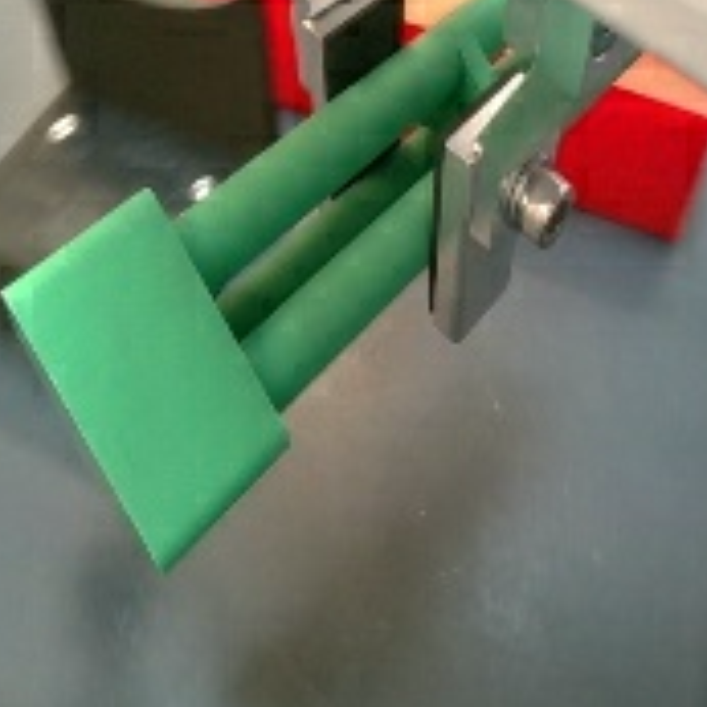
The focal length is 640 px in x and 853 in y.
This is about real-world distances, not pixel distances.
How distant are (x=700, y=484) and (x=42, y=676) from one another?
222mm

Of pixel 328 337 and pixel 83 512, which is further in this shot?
pixel 83 512

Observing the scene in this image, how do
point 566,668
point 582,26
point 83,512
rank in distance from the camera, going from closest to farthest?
point 582,26, point 566,668, point 83,512

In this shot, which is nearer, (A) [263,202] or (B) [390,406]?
(A) [263,202]

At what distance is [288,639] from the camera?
200 mm

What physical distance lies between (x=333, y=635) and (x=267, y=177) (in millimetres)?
119

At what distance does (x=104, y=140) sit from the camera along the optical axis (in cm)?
29.9

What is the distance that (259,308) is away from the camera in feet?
0.432

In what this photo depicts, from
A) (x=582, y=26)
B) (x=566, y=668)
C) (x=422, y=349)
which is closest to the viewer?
(x=582, y=26)

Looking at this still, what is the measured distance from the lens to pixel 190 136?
298mm

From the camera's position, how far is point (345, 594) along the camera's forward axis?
20.5cm

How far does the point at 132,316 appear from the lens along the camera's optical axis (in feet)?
0.349

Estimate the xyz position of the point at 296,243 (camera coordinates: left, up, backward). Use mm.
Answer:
(12, 18, -138)

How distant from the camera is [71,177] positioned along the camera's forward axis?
0.289 meters

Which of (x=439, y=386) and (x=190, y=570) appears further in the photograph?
(x=439, y=386)

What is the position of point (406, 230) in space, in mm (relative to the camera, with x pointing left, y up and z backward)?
(-11, 19, -134)

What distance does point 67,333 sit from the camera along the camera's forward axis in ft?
0.340

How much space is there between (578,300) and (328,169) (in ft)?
0.525

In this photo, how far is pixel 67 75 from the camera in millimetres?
313

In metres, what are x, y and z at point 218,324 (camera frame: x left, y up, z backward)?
(0.023, 0.004, -0.110)

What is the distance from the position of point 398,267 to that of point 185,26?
171 mm

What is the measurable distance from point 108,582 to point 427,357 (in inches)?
5.01

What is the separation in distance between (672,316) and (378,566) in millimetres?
143
